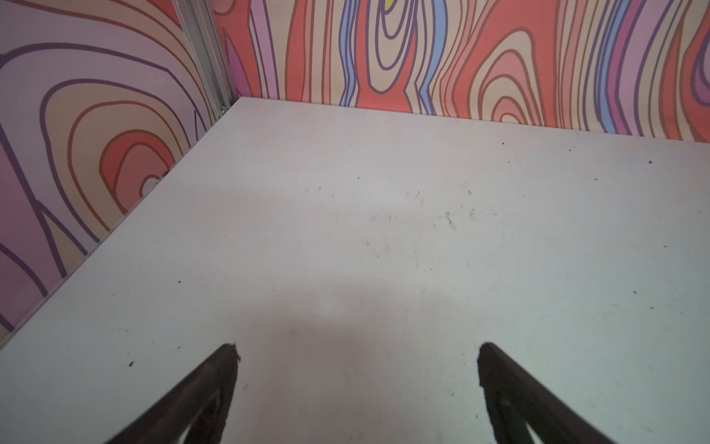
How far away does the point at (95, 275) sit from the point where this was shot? 195 mm.
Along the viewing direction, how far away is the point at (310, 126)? 351 mm.
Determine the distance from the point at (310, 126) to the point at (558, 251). 315 mm.
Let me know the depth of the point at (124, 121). 284 mm.
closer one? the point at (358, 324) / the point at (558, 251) The point at (358, 324).
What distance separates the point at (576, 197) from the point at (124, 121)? 515 mm.
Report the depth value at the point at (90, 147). 252 mm.
